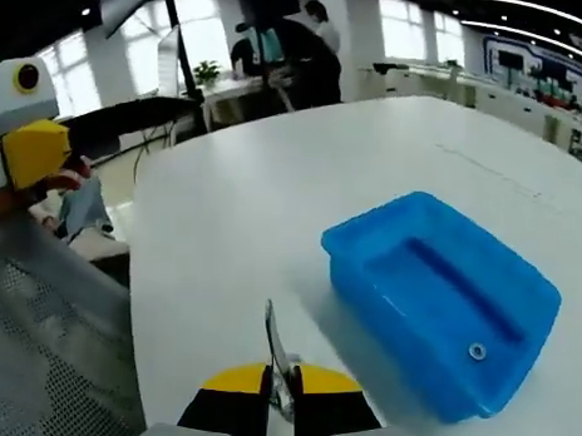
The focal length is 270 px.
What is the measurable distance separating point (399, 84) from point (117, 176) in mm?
3638

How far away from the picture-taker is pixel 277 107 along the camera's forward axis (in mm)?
2287

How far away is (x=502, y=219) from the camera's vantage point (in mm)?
263

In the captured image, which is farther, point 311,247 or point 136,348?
point 311,247

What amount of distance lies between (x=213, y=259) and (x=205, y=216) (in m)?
0.092

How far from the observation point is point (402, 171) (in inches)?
15.09

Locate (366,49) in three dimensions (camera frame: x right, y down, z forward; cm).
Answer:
(120.6, -266.5, 343.7)

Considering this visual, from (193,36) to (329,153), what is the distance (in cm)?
420.0

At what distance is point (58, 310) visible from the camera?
0.475 feet

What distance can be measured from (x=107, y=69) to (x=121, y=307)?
4.376 meters

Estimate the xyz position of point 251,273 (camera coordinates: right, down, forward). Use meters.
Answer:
(-0.036, 0.052, 0.240)

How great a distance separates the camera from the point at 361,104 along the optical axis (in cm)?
81.2

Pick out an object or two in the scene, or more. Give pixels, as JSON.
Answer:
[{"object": "mesh chair", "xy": [13, 367]}]

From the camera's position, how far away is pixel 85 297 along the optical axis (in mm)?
179

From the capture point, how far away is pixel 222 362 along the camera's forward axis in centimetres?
16.5

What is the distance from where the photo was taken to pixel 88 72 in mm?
2678

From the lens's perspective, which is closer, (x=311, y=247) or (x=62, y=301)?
(x=62, y=301)

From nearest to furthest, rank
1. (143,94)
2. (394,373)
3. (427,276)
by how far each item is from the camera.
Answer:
1. (394,373)
2. (427,276)
3. (143,94)
